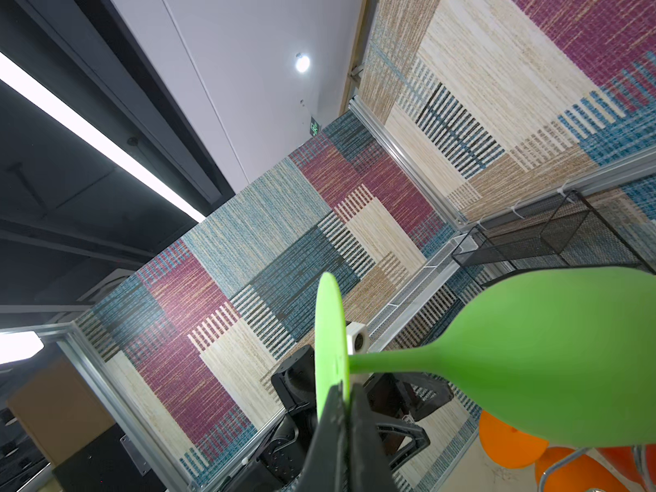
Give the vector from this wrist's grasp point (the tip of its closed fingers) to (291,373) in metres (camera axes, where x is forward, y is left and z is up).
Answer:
(0.297, 0.056, -0.116)

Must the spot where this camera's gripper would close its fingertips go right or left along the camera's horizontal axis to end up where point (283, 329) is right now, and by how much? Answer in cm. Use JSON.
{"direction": "left", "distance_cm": 13.2}

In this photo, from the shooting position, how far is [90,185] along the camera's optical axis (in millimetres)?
2922

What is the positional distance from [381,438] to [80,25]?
2440 millimetres

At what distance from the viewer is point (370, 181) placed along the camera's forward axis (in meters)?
0.92

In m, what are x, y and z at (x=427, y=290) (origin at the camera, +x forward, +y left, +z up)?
(0.802, -0.296, -0.123)

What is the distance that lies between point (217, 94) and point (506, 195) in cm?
212.2

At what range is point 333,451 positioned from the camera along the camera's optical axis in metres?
0.07

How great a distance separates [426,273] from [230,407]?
666 mm

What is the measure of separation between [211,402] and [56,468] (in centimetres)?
34.6

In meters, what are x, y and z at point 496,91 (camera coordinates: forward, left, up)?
(0.544, -0.347, 0.297)

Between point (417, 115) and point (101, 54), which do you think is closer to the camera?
point (417, 115)

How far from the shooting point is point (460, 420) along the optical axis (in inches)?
32.25

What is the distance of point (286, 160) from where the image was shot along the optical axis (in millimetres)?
894

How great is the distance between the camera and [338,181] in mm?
903

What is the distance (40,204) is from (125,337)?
9.269 feet

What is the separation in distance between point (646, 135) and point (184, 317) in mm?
1043

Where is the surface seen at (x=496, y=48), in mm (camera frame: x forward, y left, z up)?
(491, -315, 342)

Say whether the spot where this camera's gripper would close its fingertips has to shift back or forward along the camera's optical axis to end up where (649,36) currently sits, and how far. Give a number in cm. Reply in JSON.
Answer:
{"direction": "forward", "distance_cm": 24.6}

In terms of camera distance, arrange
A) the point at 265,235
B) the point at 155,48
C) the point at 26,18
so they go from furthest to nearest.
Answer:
the point at 26,18
the point at 155,48
the point at 265,235

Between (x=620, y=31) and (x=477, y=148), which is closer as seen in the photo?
(x=620, y=31)

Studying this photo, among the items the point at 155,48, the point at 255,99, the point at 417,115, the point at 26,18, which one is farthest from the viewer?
the point at 255,99

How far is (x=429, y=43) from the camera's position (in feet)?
1.93

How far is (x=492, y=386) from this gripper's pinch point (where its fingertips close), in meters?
0.05

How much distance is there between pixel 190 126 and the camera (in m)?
2.19

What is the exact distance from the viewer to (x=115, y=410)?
2.369ft
